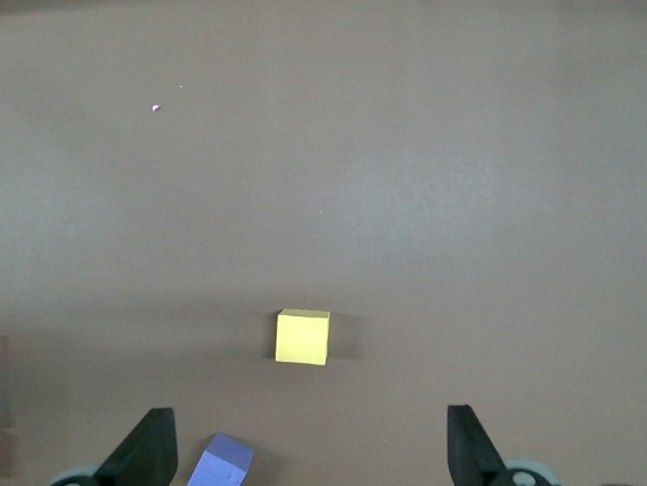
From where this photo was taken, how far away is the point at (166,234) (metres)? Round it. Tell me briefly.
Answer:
The point at (166,234) sits about 0.65 meters away.
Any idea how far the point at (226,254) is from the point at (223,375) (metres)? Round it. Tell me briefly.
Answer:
Around 0.17 meters, point to point.
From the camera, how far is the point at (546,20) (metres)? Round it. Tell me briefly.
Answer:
Looks like 0.62 meters.
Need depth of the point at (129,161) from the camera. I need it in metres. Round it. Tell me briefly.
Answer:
Around 0.65 meters.
